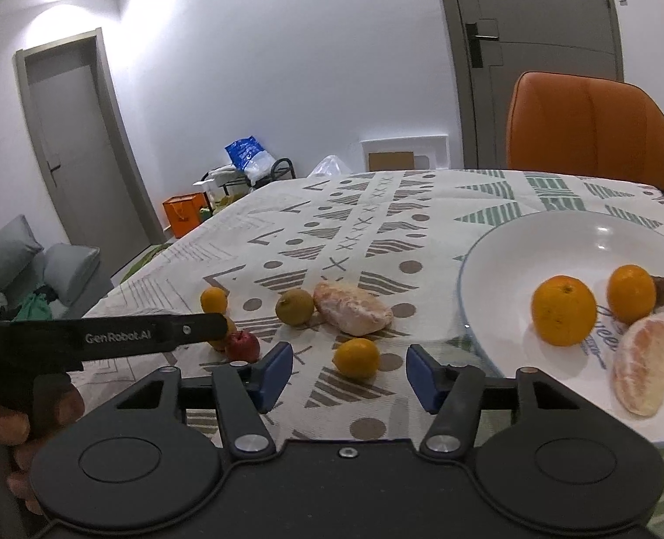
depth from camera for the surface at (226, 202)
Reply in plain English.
The z-distance from the camera to the surface at (226, 202) is 2.096 metres.
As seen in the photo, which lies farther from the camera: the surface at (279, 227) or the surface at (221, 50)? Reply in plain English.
Ranking the surface at (279, 227) and the surface at (221, 50) by depth, the farther comes out as the surface at (221, 50).
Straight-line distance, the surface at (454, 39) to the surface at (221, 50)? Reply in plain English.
The distance separating the surface at (454, 39) and the surface at (221, 50) is roughly 1.384 metres.
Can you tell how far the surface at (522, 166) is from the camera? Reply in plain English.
From the look of it, the surface at (522, 166) is 0.521 metres from the camera.
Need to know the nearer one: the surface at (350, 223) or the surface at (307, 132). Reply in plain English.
From the camera's viewpoint, the closer of the surface at (350, 223) and the surface at (307, 132) is the surface at (350, 223).
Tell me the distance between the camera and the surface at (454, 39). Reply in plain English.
The depth of the surface at (454, 39) is 1.178 metres.
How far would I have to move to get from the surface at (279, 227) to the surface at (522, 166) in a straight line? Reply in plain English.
The direct distance between the surface at (279, 227) and the surface at (522, 166) works out to 0.466 metres.
